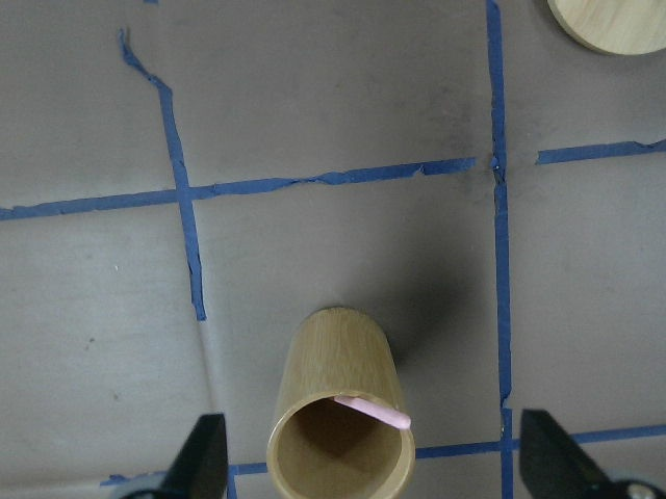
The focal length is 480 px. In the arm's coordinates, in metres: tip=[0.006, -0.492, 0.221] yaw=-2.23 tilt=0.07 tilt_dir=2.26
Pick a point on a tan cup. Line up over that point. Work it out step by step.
Tan cup: at (331, 451)
Spot straight below the gripper: (355, 279)
Error right in the image ≈ -0.020 m
Error up in the image ≈ -0.104 m
Image right, in the arm's axes = (cos(yaw), sin(yaw)) = (cos(-2.23), sin(-2.23)) = (-0.612, -0.790)
Image up, in the arm's axes = (-sin(yaw), cos(yaw)) = (0.790, -0.612)
Move = error right · image right + error up · image up = -0.020 · (-0.612, -0.790) + (-0.104) · (0.790, -0.612) = (-0.070, 0.079) m
Goal = tip + move = (0.006, -0.492) + (-0.070, 0.079) = (-0.064, -0.413) m
Length of the move = √((-0.070)² + 0.079²) = 0.106 m
Lined up before the move (within 0.02 m)? 0.106 ≥ 0.02, so no
